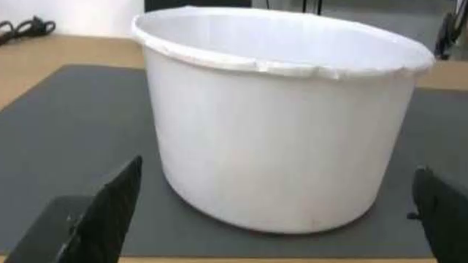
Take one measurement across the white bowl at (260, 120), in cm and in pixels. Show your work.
Real span ≈ 17.3 cm
Opposite edges: (153, 109), (397, 134)
Apparent span = sqrt((397 - 153)^2 + (134 - 109)^2) = 245 px
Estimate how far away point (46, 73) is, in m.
0.521
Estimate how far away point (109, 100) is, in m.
0.448
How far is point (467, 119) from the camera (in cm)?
49.7
